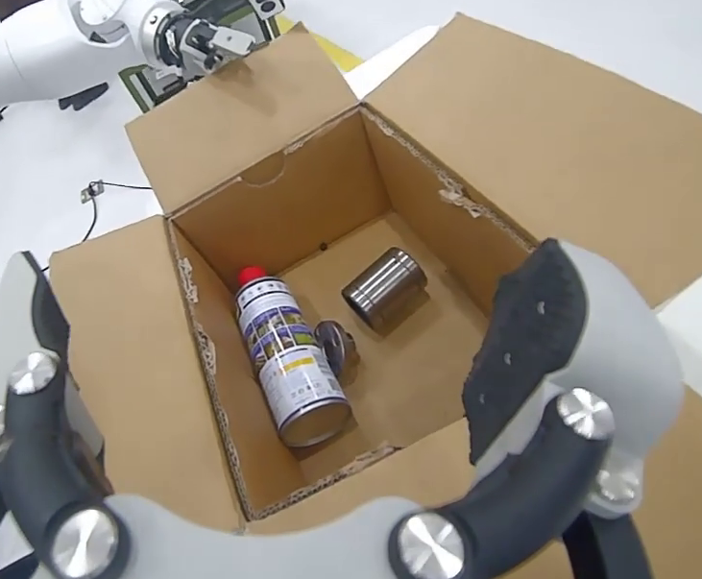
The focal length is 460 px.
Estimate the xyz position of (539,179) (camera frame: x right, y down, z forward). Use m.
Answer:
(0.123, -0.072, 0.324)

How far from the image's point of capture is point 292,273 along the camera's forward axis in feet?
1.755

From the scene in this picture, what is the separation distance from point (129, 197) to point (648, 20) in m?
2.112

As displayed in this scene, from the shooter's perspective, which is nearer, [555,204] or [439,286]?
[555,204]

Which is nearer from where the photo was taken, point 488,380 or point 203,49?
point 488,380

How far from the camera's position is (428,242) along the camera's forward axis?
499 mm

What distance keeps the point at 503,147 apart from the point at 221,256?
0.291 meters

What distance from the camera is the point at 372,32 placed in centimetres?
211.2

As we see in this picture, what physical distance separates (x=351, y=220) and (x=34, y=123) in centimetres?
303.3

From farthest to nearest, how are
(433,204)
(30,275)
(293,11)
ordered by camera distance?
(293,11)
(433,204)
(30,275)

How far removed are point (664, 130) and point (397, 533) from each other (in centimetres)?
32.5

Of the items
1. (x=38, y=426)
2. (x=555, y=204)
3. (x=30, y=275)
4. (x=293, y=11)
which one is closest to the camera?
(x=38, y=426)

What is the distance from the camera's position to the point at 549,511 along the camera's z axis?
2.76 inches

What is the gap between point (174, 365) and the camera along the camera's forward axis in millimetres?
322

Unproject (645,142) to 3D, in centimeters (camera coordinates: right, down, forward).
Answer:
(18.1, -8.9, 30.1)

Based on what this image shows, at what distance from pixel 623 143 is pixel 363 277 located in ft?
0.772

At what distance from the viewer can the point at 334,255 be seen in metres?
0.535

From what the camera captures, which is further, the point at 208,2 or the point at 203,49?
the point at 208,2

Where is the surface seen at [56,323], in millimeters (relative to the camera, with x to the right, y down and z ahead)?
(-65, 8, 93)

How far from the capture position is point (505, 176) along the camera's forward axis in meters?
0.337

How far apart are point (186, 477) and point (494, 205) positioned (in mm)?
267

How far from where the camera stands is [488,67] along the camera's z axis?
0.384 meters

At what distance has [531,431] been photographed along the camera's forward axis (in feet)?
0.265
